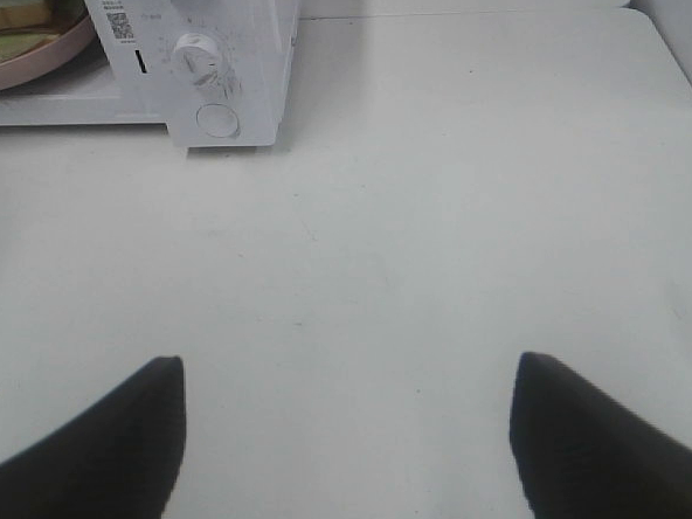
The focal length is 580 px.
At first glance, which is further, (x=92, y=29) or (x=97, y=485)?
(x=92, y=29)

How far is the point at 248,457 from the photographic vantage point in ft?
1.185

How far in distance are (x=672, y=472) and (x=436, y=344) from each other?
327 millimetres

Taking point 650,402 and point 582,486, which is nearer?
point 582,486

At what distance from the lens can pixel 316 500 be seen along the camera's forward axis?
343 mm

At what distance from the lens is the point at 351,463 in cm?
35.5

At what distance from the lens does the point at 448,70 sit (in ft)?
1.977

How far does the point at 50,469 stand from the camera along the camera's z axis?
3.03 inches

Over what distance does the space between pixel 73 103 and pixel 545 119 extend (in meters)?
0.421

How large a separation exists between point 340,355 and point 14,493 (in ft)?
1.093

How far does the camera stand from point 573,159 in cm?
51.2

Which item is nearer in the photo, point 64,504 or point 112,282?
point 64,504

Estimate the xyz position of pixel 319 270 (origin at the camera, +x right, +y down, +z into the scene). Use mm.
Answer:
(-20, 8, 447)

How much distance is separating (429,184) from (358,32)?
256mm

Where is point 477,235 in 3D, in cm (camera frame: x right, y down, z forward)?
(10.4, -1.9, 46.1)

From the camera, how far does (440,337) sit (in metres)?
0.405

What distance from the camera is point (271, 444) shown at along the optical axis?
1.197 ft
